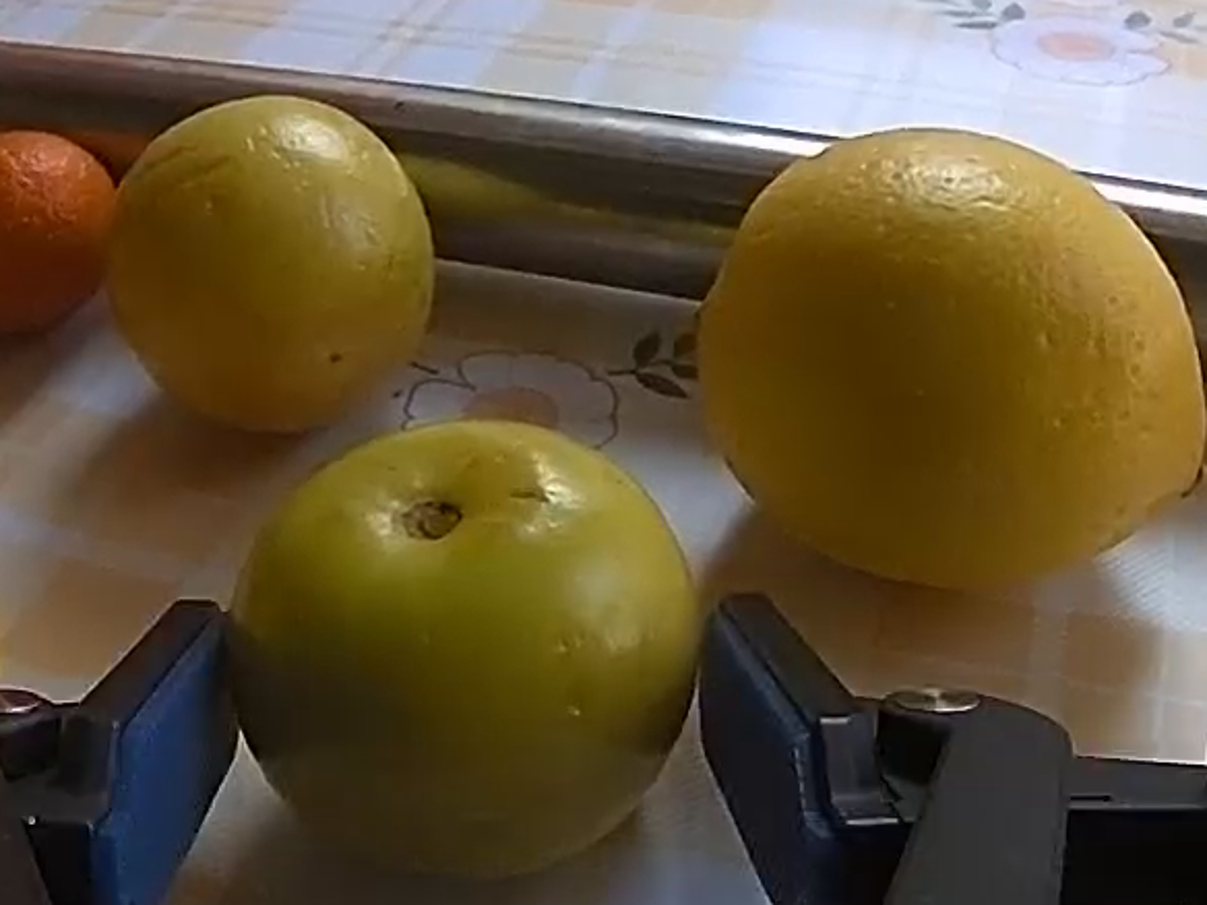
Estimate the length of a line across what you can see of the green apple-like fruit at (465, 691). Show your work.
True size: about 4.0 cm
Edge pixels: (465, 420), (465, 875)
Apparent size = 875 - 420 = 455 px
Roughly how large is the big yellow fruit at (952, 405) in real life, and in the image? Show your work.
True size: about 5.2 cm
Edge pixels: (952, 133), (952, 587)
Apparent size = 587 - 133 = 454 px
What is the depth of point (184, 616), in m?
0.127
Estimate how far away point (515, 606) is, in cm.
12.2
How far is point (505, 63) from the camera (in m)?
0.318
